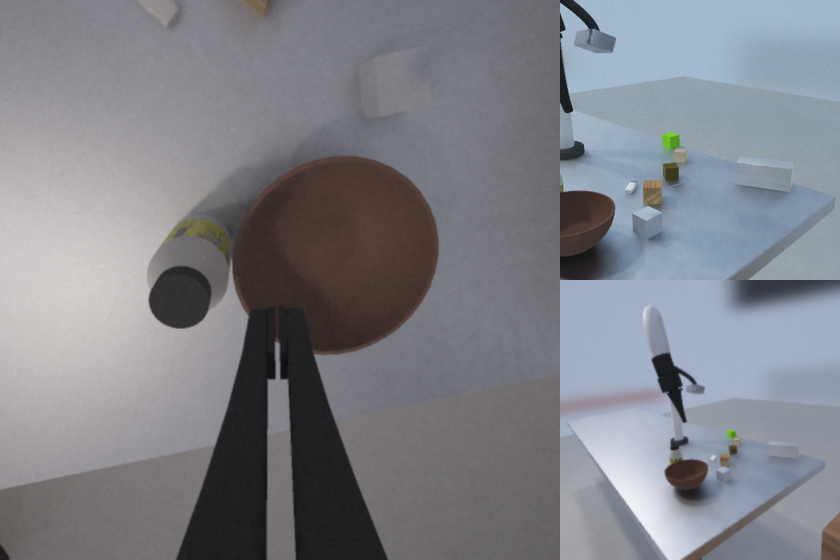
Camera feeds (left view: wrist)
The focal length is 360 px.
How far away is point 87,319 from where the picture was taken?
0.291 metres

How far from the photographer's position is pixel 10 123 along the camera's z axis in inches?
9.26

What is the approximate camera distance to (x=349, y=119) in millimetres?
254

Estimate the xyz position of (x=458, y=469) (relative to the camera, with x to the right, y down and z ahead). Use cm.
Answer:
(75.3, 80.0, 153.1)

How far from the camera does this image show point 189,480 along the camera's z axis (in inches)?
55.40

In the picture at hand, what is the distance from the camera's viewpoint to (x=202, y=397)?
1.082 feet

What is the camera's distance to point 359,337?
0.268 meters

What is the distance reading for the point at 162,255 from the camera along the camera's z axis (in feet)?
0.649

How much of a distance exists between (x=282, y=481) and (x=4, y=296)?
4.727ft

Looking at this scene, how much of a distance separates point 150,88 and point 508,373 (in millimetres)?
392

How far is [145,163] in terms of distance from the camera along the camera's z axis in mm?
252

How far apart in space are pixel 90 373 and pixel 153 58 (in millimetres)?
248

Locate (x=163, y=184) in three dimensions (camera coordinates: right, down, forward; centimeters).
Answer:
(-8.3, -6.8, 25.9)

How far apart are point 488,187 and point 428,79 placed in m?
0.108

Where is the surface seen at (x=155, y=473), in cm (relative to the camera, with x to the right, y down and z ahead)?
(-47.1, 73.5, 137.7)

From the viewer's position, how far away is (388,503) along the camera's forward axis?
1.566 meters
